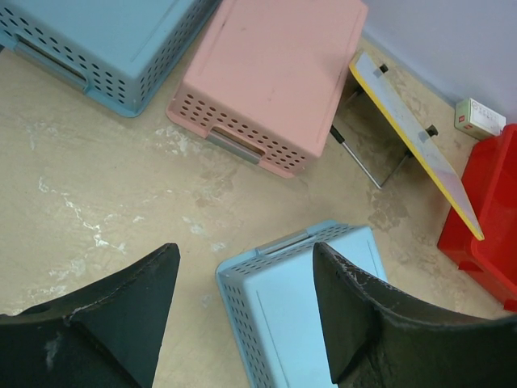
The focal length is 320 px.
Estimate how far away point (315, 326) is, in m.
0.37
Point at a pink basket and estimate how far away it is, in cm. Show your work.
Position in the image: (259, 90)
Edges: (207, 32), (339, 98)
Apparent span = sqrt((339 - 207)^2 + (98 - 32)^2) = 148 px
Actual span ≈ 18.8 cm
Depth = focal length * actual span / apparent span = 320 * 18.8 / 148 = 40.6 cm
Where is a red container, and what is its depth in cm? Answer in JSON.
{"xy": [499, 229], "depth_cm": 64.6}
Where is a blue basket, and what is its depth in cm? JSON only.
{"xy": [115, 48], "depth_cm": 31.9}
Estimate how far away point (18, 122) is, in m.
0.35
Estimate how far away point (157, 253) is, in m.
0.12
